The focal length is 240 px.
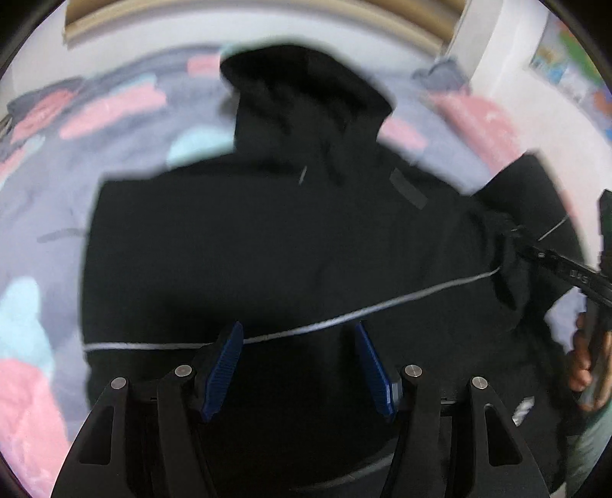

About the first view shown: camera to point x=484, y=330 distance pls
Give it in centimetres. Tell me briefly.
I'd estimate 17.5 centimeters.

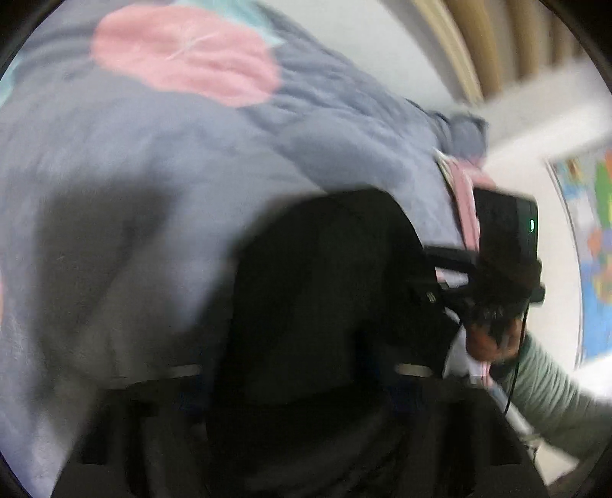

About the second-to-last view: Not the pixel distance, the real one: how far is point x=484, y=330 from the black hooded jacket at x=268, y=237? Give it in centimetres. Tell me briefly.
Looks like 22.1 centimeters.

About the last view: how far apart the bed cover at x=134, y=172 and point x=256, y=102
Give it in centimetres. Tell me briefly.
About 14.8 centimeters.

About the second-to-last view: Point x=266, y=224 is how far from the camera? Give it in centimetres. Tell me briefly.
Estimated at 17.6 centimeters.

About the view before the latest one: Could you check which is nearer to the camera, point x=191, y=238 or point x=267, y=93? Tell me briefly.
Going with point x=191, y=238.

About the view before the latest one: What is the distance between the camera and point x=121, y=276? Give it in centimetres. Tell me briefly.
Around 12.6 centimeters.

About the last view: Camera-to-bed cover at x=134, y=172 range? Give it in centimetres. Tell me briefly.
About 11.2 centimeters from the camera.

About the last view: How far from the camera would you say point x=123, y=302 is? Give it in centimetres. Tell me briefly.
Close to 9.7 centimeters.

